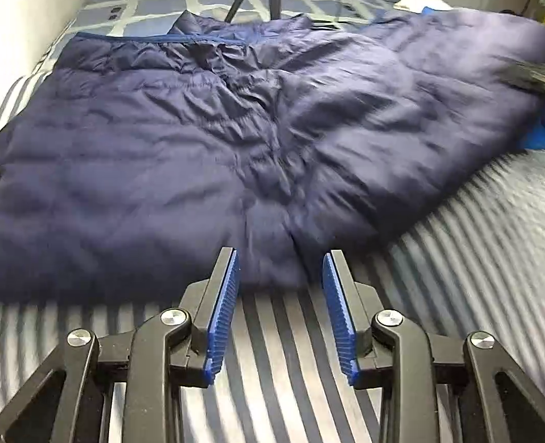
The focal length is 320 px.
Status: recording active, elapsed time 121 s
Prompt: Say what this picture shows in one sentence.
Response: A dark navy padded item, which looks like a jacket or similar, lies on striped fabric in front of a two-fingered gripper.

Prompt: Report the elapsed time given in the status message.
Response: 121 s

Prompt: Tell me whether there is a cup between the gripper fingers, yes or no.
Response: No, there is no cup between the fingers.

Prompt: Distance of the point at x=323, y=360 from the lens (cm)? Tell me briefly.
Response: Somewhere near 21.7 centimeters.

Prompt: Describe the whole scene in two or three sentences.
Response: A shiny navy padded item is spread across fabric with dark and light stripes, and its right side looks raised and blurred. Two black gripper fingers with blue pads reach in from the bottom edge. Behind the padded item there is some patterned fabric and a pair of thin dark legs or poles.

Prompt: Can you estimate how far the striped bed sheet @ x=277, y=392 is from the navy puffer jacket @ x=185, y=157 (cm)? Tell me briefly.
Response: Approximately 21.3 centimeters.

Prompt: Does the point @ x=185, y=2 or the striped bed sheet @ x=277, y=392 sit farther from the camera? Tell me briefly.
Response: Probably the point @ x=185, y=2.

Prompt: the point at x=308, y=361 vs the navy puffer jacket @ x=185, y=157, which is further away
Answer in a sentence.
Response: The more distant is the navy puffer jacket @ x=185, y=157.

